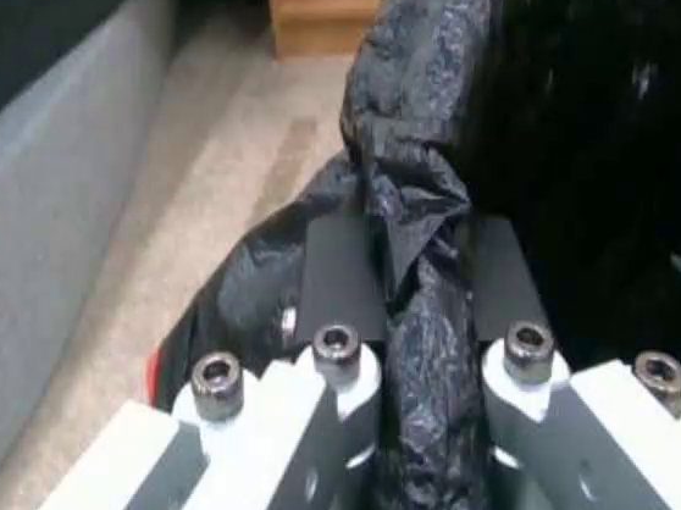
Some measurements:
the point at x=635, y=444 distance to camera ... 7.0 cm
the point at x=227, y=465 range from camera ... 7.5 cm
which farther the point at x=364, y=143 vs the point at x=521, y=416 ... The point at x=364, y=143
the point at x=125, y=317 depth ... 63.5 cm
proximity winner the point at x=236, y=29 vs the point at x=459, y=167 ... The point at x=459, y=167
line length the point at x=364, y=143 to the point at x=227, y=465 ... 5.8 cm
